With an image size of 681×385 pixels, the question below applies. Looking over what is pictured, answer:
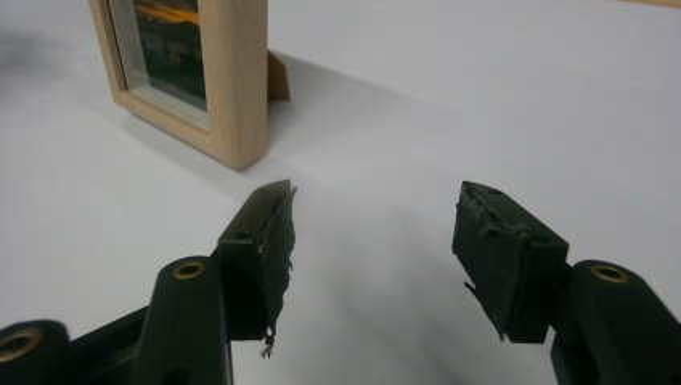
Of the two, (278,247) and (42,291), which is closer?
(278,247)

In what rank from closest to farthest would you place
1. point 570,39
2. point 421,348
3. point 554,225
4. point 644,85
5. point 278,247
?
point 278,247
point 421,348
point 554,225
point 644,85
point 570,39

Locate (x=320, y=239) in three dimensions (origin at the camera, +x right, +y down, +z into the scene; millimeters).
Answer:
(-10, 24, 172)

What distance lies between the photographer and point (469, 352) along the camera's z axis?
0.135m

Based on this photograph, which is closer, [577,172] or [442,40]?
[577,172]

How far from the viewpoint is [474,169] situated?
0.189m

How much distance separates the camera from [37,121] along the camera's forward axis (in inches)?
10.21

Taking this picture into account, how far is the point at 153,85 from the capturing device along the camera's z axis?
8.74 inches

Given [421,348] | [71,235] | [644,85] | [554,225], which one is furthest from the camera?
[644,85]

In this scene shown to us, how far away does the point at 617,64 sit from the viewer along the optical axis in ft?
0.753

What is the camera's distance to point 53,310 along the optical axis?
164 millimetres

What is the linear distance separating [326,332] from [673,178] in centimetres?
18.5

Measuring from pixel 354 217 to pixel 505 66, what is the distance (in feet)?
0.522

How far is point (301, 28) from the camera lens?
11.91 inches

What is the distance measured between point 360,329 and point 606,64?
0.777 feet

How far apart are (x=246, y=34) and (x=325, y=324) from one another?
13.8 cm

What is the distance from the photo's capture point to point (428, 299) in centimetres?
14.9

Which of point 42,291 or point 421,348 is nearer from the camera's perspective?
point 421,348

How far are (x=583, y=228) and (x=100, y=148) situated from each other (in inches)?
11.31

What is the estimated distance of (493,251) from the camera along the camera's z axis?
0.265 ft

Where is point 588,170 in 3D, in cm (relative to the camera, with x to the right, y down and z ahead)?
(12.9, -1.1, 18.0)

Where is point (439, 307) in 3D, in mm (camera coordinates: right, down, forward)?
(42, 48, 147)

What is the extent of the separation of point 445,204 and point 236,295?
0.422 ft
